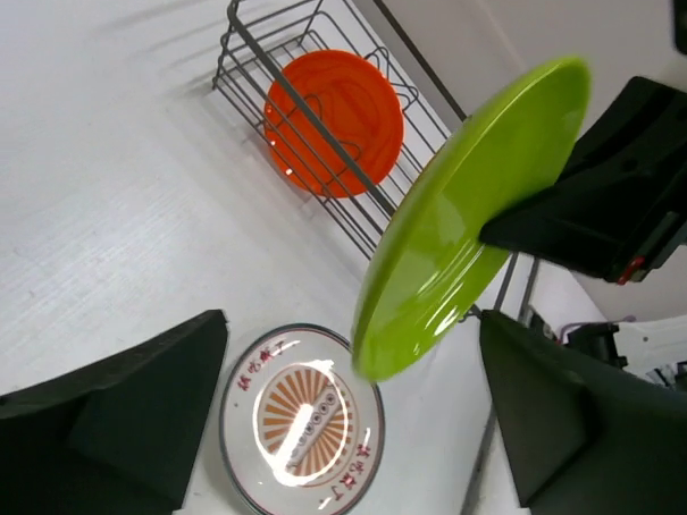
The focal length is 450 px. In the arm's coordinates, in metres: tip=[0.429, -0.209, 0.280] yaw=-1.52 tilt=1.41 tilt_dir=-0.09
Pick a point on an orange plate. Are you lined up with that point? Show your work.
Orange plate: pixel (344, 89)
Where the gripper would land if lowered vertically: (349, 319)
Gap right in the picture ≈ 0.097 m
Gap up in the picture ≈ 0.311 m
Picture right, in the arm's axes = (cos(yaw), sin(yaw)) = (cos(-1.52), sin(-1.52)) = (0.051, -0.999)
Picture up, in the arm's axes = (-sin(yaw), cos(yaw)) = (0.999, 0.051)
Move = gap right × picture right + gap up × picture up = 0.097 × (0.051, -0.999) + 0.311 × (0.999, 0.051) = (0.316, -0.081) m
New position = tip + move = (0.429, -0.209) + (0.316, -0.081) = (0.745, -0.290) m
Distance to move = √(0.316² + (-0.081)²) = 0.326 m
Lined up (within 0.02 m)? 0.326 ≥ 0.02, so no
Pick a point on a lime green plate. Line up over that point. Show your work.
Lime green plate: pixel (429, 270)
Where the gripper would land if lowered vertically: (349, 319)
Gap right in the picture ≈ 0.052 m
Gap up in the picture ≈ 0.038 m
Picture right, in the arm's axes = (cos(yaw), sin(yaw)) = (cos(-1.52), sin(-1.52)) = (0.051, -0.999)
Picture up, in the arm's axes = (-sin(yaw), cos(yaw)) = (0.999, 0.051)
Move = gap right × picture right + gap up × picture up = 0.052 × (0.051, -0.999) + 0.038 × (0.999, 0.051) = (0.041, -0.050) m
New position = tip + move = (0.429, -0.209) + (0.041, -0.050) = (0.470, -0.259) m
Distance to move = √(0.041² + (-0.050)²) = 0.065 m
Lined up before the move (within 0.02 m)? 0.065 ≥ 0.02, so no
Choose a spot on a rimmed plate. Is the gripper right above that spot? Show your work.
Rimmed plate: pixel (301, 422)
Where the gripper would land if lowered vertically: (349, 319)
Gap right in the picture ≈ 0.139 m (measured parallel to the ground, though from here the point appears left of the landing spot)
Gap up in the picture ≈ 0.007 m (measured parallel to the ground, though from here the point appears below the landing spot)
Picture right, in the arm's axes = (cos(yaw), sin(yaw)) = (cos(-1.52), sin(-1.52)) = (0.051, -0.999)
Picture up, in the arm's axes = (-sin(yaw), cos(yaw)) = (0.999, 0.051)
Move = gap right × picture right + gap up × picture up = 0.139 × (0.051, -0.999) + 0.007 × (0.999, 0.051) = (0.014, -0.139) m
New position = tip + move = (0.429, -0.209) + (0.014, -0.139) = (0.443, -0.348) m
Distance to move = √(0.014² + (-0.139)²) = 0.140 m
Lined up (within 0.02 m)? 0.140 ≥ 0.02, so no
